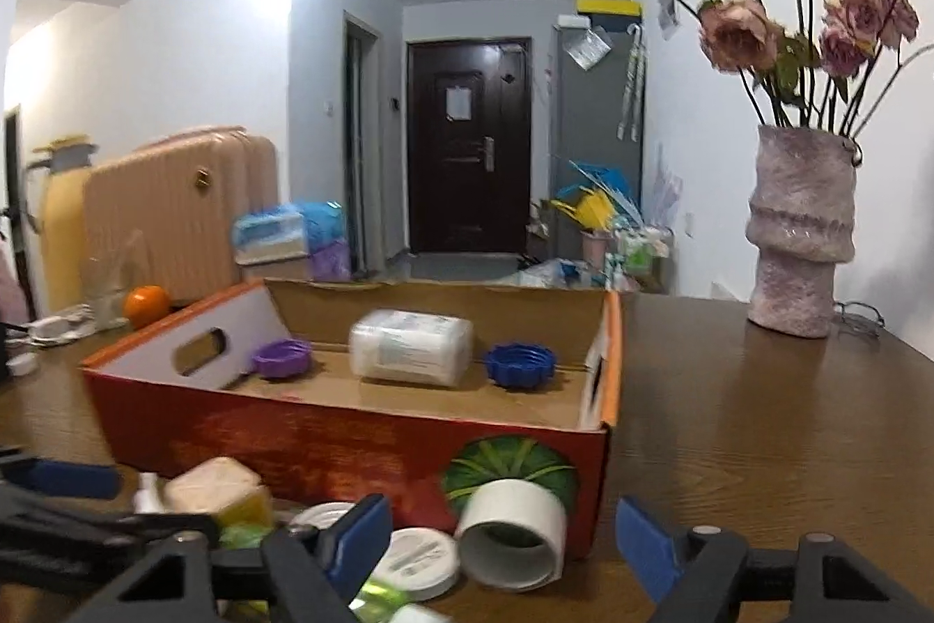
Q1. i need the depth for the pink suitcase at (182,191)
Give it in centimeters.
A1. 53.9

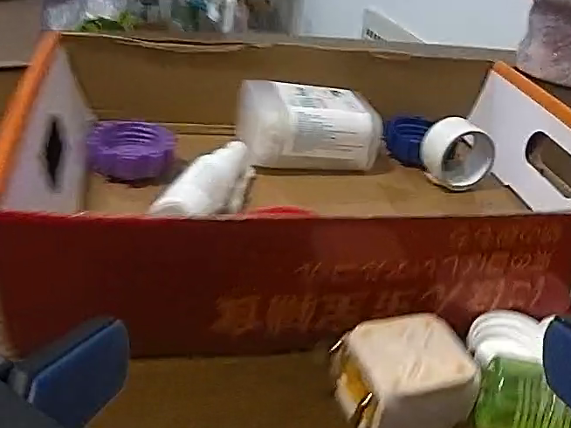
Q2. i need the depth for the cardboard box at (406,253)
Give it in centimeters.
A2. 25.8

